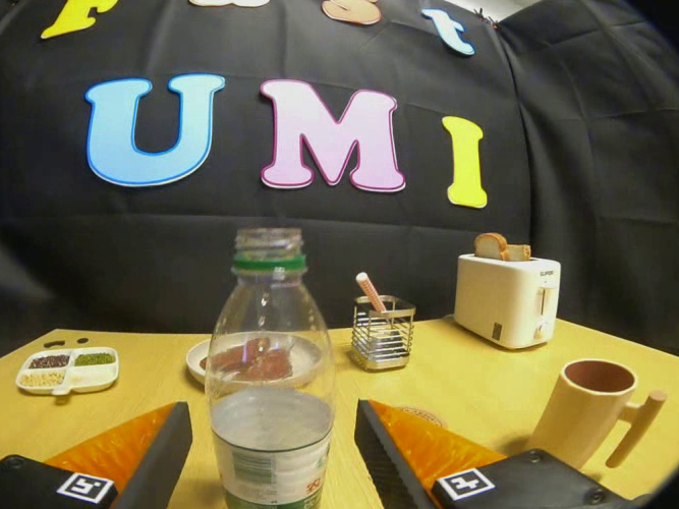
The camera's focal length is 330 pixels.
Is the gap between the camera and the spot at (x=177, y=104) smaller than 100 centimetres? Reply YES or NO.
YES
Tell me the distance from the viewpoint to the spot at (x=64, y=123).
48.0 centimetres
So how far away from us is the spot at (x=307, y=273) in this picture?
68.3 centimetres
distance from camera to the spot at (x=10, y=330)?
45.4 centimetres
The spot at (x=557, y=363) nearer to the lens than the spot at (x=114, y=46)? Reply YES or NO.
YES
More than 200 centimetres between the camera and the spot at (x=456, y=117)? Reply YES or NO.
NO
